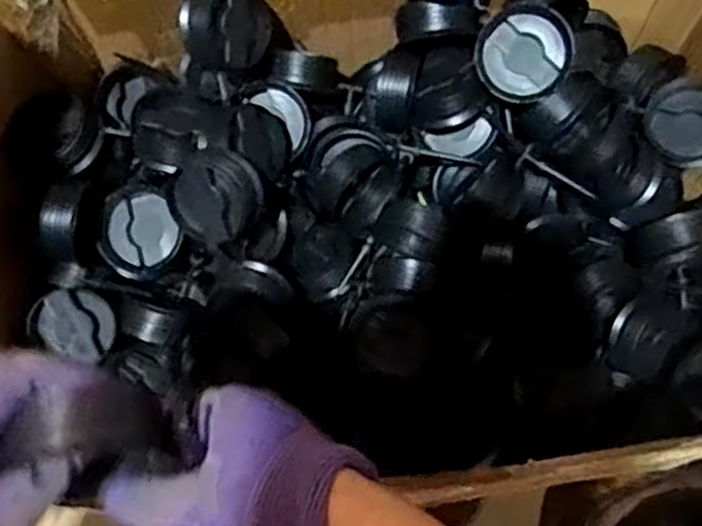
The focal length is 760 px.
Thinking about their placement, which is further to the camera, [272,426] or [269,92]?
[269,92]

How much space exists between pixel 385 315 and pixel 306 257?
0.392ft

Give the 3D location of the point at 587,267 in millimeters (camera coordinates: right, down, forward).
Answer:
(194, 3, 624)

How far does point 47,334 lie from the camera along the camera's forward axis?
625 mm

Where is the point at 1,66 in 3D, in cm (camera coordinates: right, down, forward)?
(-29.0, -16.4, 64.1)

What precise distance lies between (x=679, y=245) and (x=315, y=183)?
12.52 inches

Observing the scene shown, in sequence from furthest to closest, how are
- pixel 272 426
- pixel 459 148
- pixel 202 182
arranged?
pixel 459 148 → pixel 202 182 → pixel 272 426

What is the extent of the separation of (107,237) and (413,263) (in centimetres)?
26.8

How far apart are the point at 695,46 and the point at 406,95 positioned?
26.5 cm

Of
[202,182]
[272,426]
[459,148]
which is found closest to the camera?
[272,426]

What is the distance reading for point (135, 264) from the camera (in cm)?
68.4

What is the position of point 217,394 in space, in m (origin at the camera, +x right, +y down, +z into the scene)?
(-0.060, 0.060, 0.348)

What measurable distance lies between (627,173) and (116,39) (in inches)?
19.05

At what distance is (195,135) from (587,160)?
327 millimetres

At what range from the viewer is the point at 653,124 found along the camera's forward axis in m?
0.67

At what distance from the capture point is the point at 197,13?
616 mm

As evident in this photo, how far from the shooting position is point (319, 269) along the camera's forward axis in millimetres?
707

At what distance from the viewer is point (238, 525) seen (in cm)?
31.2

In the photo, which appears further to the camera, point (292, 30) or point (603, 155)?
point (292, 30)

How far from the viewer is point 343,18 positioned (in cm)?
69.6

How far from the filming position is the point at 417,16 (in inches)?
25.03

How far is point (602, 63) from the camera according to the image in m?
0.71
